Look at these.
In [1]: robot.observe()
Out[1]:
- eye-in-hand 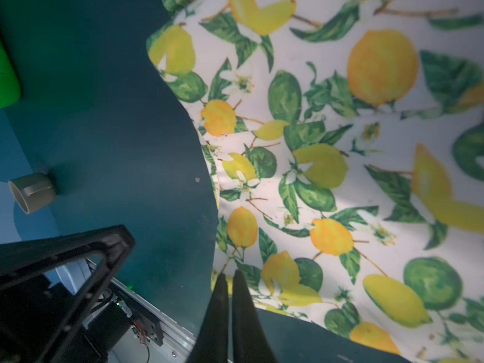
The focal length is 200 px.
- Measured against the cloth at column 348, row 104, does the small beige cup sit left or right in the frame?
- Left.
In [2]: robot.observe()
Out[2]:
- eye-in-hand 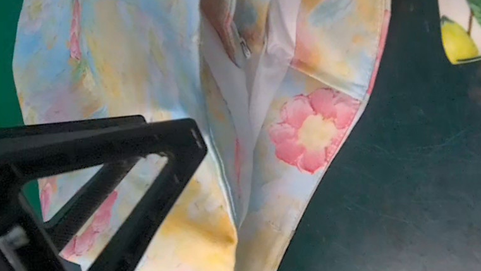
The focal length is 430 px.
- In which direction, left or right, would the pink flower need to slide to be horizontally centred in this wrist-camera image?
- Left.
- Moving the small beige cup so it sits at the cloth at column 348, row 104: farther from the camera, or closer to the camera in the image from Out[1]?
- Closer.
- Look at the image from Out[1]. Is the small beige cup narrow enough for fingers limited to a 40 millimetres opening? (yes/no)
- No.
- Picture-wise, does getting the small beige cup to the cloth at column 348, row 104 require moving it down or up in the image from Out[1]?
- Up.
